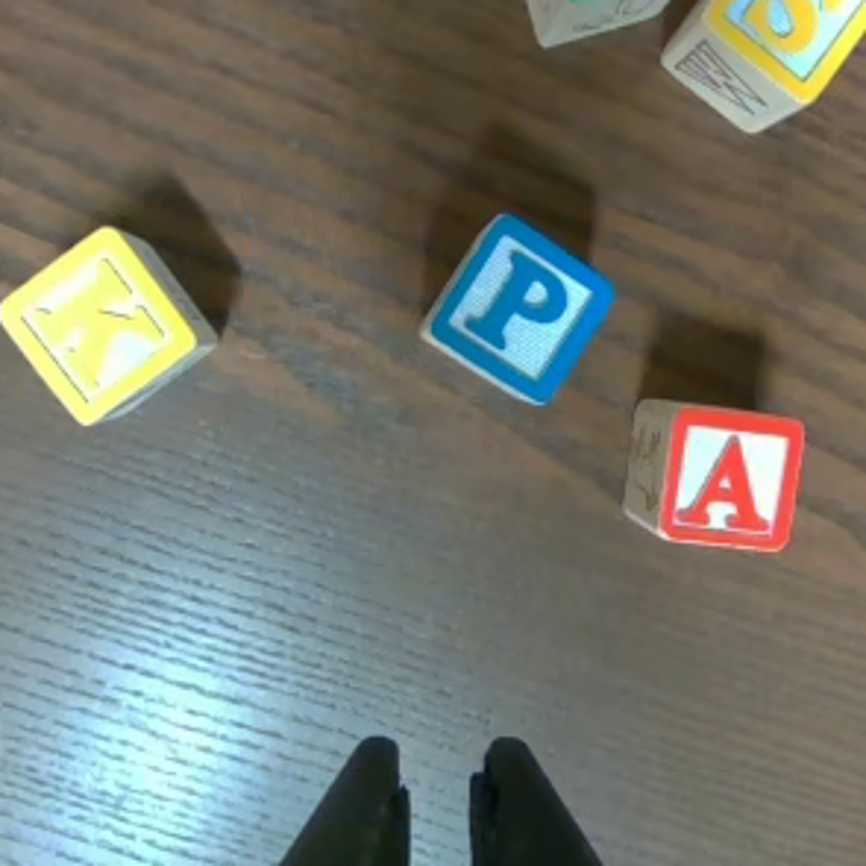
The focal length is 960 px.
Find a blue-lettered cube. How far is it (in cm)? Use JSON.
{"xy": [526, 297], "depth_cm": 19.8}
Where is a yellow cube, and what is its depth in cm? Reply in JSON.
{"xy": [104, 321], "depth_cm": 19.3}
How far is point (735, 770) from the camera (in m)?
0.246
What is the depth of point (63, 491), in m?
0.226
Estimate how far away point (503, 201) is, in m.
0.225
